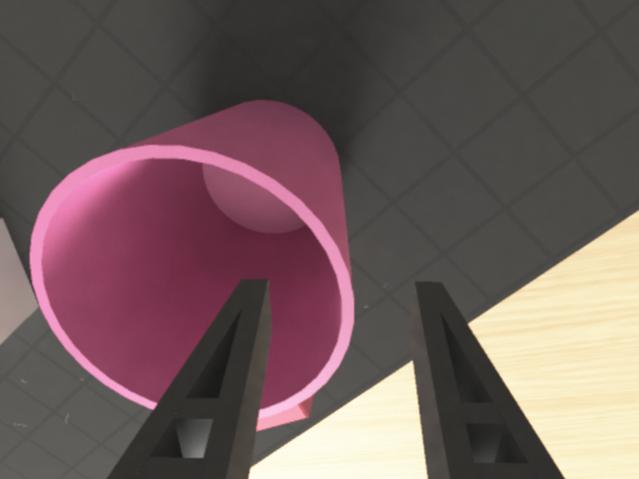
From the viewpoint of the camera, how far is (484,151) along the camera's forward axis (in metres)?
0.208

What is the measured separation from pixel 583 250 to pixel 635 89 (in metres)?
0.068

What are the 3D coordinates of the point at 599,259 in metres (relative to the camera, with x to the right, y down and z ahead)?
(0.118, 0.008, 0.223)

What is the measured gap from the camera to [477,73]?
195 millimetres

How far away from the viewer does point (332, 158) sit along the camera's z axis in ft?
0.631

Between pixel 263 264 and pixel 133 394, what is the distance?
2.88 inches

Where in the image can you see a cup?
(191, 244)

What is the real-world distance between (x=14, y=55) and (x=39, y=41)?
0.042ft

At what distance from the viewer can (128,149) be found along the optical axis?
124 mm

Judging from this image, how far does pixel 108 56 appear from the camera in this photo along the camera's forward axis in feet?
0.691

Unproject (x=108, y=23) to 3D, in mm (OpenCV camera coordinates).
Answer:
(-79, -81, 205)

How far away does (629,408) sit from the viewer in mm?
258

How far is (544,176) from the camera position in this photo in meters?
0.209

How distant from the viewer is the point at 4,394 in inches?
12.18
